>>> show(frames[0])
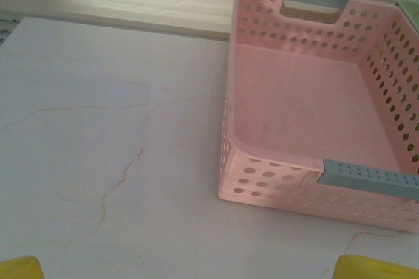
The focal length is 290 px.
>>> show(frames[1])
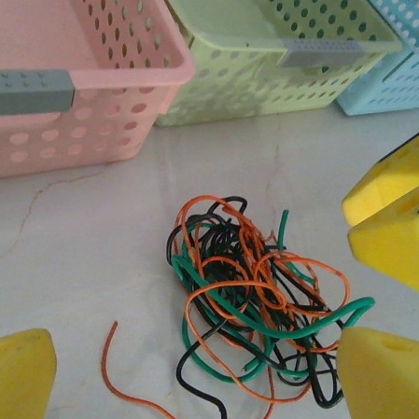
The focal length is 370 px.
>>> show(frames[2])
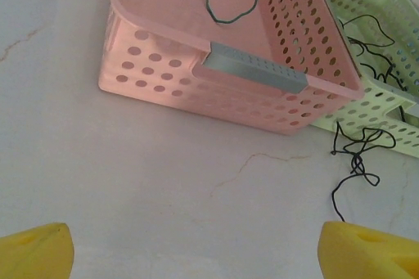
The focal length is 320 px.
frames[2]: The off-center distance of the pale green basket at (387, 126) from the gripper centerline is 20.0 centimetres to the right.
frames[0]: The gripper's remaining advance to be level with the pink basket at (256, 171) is 11.9 centimetres.
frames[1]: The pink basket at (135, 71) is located 12.0 centimetres from the end effector's fingertips.
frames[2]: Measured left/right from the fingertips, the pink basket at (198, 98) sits 0.4 centimetres to the right.
